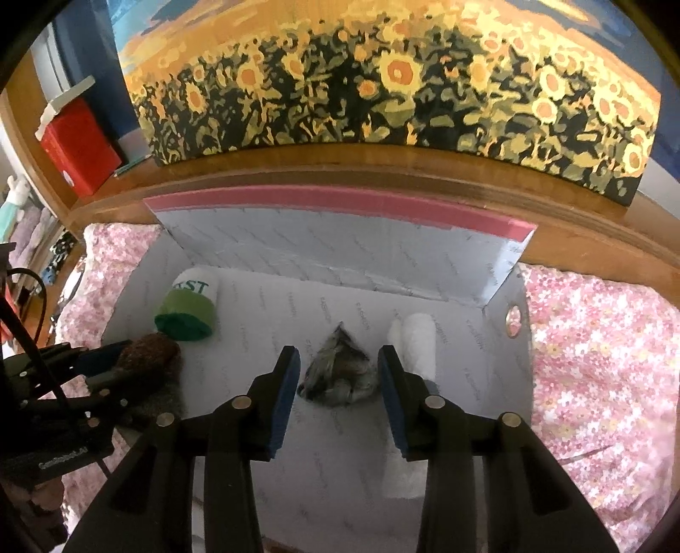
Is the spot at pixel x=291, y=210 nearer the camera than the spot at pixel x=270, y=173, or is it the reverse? spot at pixel x=291, y=210
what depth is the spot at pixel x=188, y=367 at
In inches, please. 6.7
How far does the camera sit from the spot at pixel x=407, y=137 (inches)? 6.2
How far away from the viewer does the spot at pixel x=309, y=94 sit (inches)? 5.8
